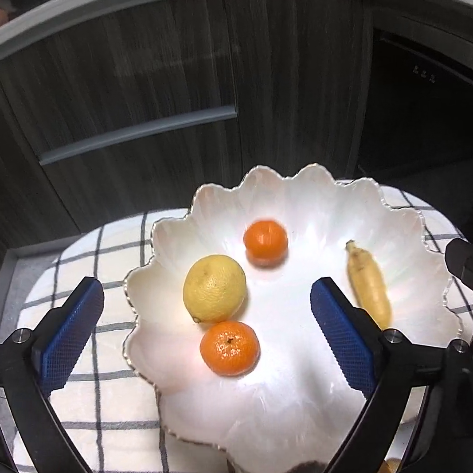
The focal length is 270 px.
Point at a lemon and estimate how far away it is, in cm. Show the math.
Pixel: (216, 284)
Edges: (183, 288), (246, 288)
Size in the image = 246 − 183 = 63 px
Physical size ≈ 5.3 cm
Depth = focal length × physical size / size in the image = 270 × 5.3 / 63 = 22.7 cm
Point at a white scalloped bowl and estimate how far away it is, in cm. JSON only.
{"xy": [275, 418], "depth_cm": 16.4}
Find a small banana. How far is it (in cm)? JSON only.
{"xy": [364, 272], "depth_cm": 22.1}
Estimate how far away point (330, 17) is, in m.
0.531
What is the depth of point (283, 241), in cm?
25.7
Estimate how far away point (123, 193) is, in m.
0.823
